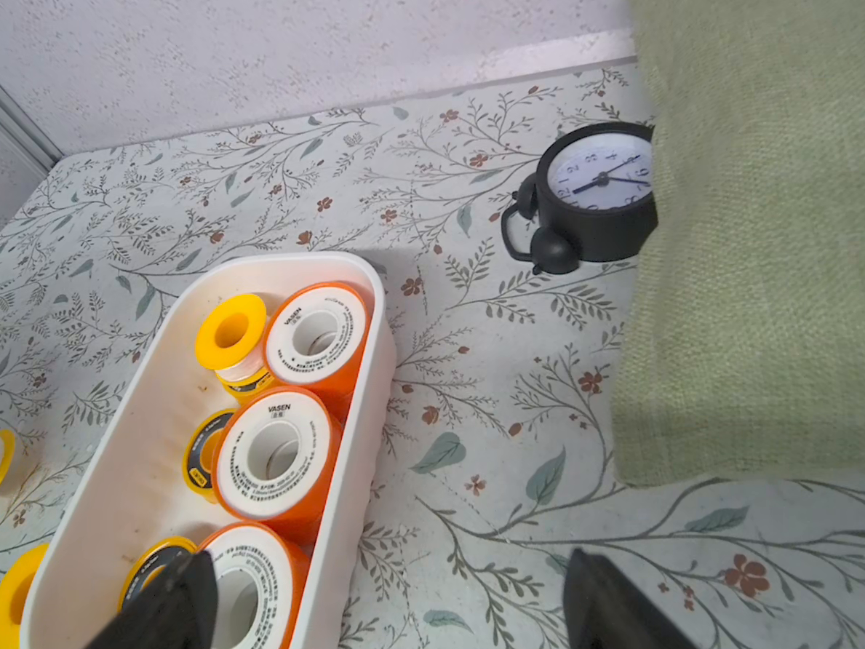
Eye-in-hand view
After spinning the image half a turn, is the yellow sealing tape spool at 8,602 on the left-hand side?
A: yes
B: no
B: no
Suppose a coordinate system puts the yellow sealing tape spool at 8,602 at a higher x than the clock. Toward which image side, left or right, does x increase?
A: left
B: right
A: left
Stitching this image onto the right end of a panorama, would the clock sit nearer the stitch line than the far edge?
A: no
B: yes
A: no
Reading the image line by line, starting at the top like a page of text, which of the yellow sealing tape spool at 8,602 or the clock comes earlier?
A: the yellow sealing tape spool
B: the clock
B: the clock
